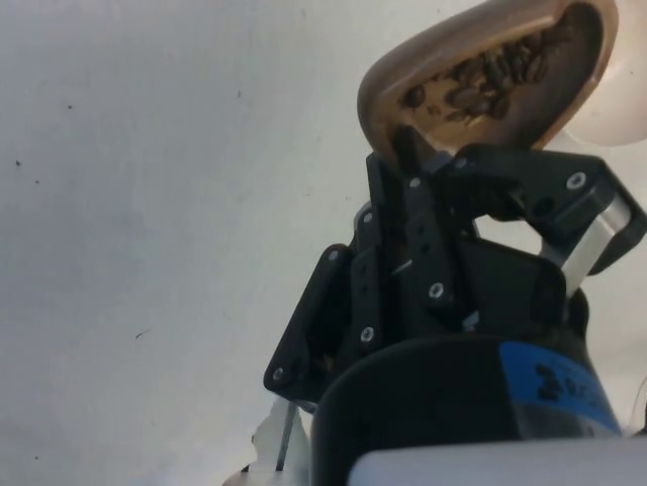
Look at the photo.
[request] What's the range from the camera to the spot at (295,259)?
(A) 31.6 inches
(B) 21.0 inches
[reply] (B)
[request] Calculate the distance from the spot at (194,267) to the spot at (123,78).
(A) 1.9 inches
(B) 12.7 inches
(C) 6.7 inches
(D) 3.5 inches
[reply] (C)
[request] What's the depth to the spot at (123,78)?
(A) 9.6 inches
(B) 16.5 inches
(C) 5.6 inches
[reply] (B)
